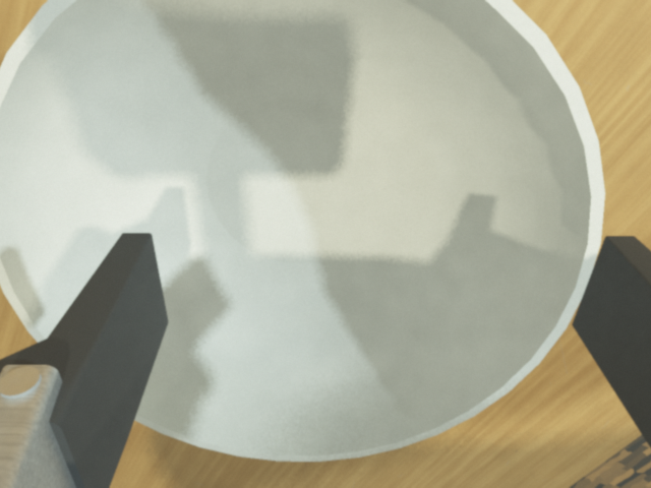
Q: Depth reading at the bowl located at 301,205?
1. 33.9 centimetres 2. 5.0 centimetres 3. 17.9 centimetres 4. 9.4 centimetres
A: 3
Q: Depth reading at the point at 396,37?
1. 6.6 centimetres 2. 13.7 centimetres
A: 2
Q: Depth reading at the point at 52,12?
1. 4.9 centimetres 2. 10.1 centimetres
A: 2
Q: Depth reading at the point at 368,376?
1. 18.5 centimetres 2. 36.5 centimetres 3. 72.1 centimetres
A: 1
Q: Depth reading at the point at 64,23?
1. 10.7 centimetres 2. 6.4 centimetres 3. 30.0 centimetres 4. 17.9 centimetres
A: 1
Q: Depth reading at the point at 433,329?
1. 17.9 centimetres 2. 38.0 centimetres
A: 1
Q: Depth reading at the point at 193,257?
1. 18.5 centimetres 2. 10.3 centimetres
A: 1
